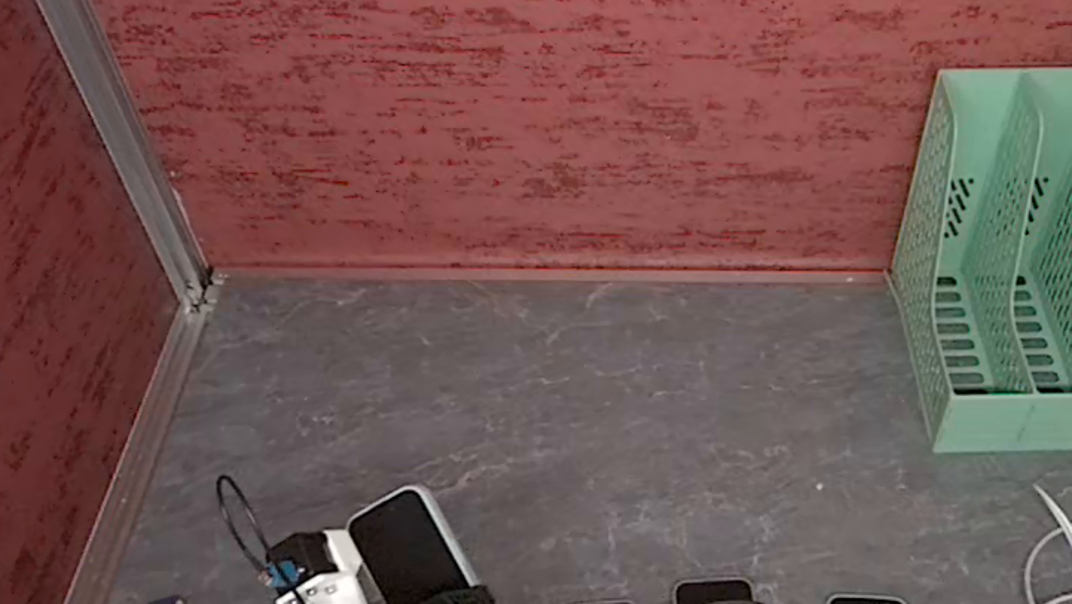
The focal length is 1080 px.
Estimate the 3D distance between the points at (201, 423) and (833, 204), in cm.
71.2
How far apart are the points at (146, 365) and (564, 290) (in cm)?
47.2
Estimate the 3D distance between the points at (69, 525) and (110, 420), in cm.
12.4
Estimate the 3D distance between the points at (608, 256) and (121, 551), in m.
0.59
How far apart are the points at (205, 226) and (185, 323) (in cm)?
11.9
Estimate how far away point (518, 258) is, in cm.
125.9
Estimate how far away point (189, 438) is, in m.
1.09
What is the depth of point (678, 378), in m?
1.15
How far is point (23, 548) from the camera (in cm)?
95.5
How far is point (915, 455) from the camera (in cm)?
108.9
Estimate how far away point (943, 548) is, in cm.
101.7
